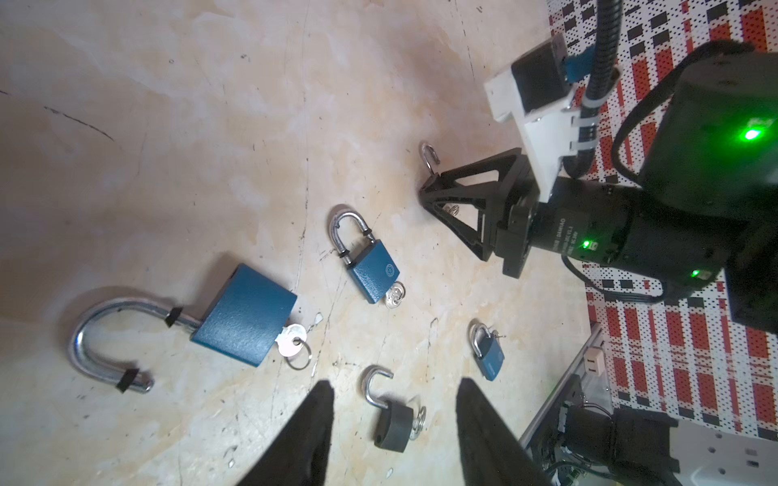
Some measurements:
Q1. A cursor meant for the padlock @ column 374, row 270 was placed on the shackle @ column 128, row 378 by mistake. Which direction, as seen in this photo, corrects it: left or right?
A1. Right.

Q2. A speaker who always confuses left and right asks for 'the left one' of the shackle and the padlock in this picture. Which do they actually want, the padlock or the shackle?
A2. The padlock.

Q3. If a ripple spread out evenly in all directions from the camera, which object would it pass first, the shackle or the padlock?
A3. The shackle.

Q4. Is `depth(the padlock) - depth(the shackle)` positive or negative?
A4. Positive.

